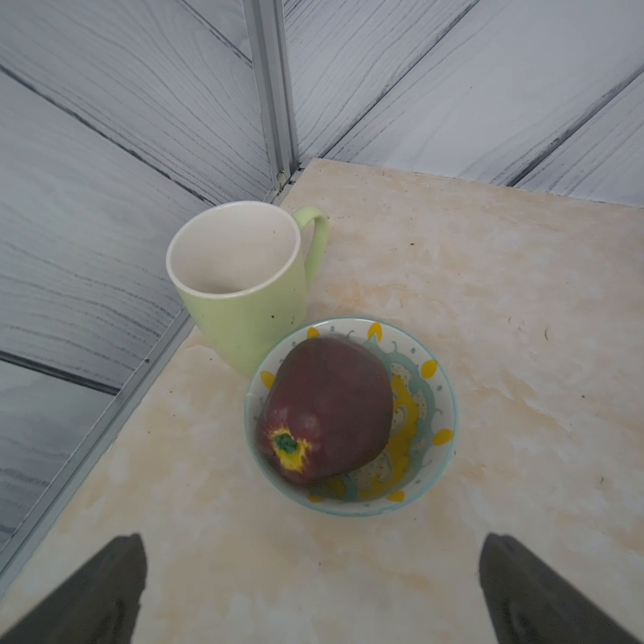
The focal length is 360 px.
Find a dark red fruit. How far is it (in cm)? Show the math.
Location: (326, 406)
Edges: (269, 390), (388, 439)
Size in pixels = √((388 − 269)² + (439 − 390)²) = 129 px
True size ≈ 6.7 cm
Distance from the camera = focal length × true size / size in pixels = 360 × 6.7 / 129 = 18.7 cm
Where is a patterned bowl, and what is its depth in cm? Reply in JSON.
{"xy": [442, 402], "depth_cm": 19.8}
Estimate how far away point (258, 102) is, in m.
0.430
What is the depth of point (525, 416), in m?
0.239
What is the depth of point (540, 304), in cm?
29.2
